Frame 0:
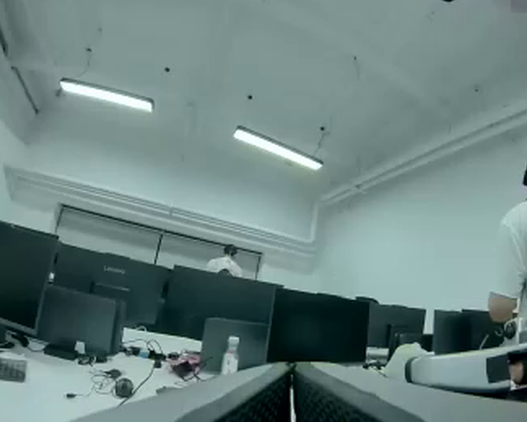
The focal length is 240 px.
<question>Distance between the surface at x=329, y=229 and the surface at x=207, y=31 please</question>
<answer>approximately 3.33 metres</answer>
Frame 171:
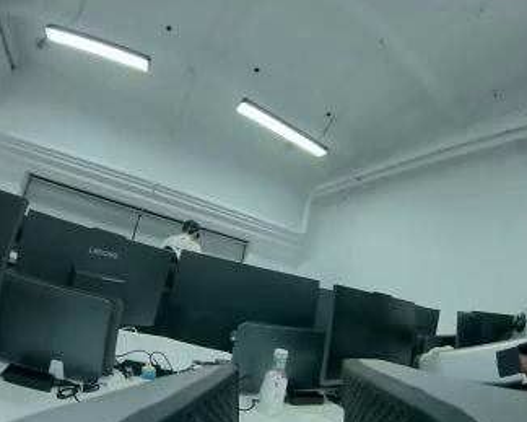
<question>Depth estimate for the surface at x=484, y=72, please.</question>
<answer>approximately 1.70 metres</answer>
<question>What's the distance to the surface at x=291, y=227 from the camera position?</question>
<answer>approximately 3.99 metres</answer>
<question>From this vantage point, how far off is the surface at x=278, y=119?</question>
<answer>approximately 2.62 metres</answer>
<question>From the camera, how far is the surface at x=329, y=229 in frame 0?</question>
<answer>approximately 4.15 metres</answer>
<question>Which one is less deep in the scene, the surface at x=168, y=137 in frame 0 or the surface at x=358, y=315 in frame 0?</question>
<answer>the surface at x=358, y=315 in frame 0</answer>
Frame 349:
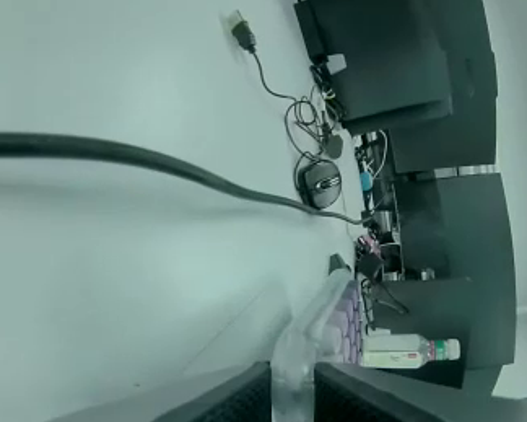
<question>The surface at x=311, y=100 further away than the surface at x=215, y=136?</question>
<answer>yes</answer>
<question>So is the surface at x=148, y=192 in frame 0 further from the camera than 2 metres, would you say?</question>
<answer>yes</answer>
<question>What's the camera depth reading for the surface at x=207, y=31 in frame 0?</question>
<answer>approximately 2.27 metres</answer>
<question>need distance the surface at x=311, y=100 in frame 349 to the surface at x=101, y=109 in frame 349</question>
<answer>approximately 0.34 metres</answer>
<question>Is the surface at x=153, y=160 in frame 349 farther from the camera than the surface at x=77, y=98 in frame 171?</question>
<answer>no</answer>
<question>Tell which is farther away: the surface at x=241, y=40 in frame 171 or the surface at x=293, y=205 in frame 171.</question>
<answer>the surface at x=293, y=205 in frame 171</answer>
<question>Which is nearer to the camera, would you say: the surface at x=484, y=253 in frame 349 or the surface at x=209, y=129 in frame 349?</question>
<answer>the surface at x=209, y=129 in frame 349</answer>
